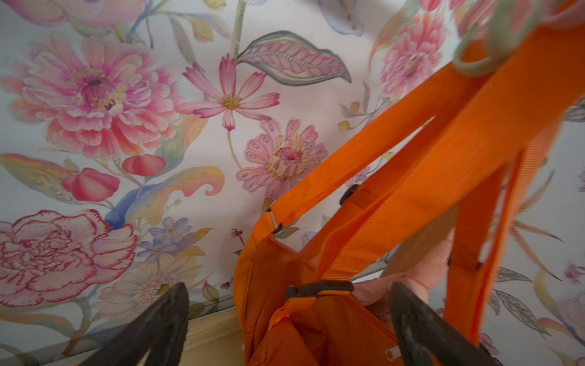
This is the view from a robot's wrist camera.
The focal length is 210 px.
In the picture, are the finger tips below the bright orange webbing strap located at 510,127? yes
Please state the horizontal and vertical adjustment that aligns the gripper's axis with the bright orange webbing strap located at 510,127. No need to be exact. right by 128 mm; up by 59 mm
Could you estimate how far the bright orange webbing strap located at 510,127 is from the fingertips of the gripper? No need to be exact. roughly 151 mm
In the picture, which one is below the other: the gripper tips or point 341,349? point 341,349
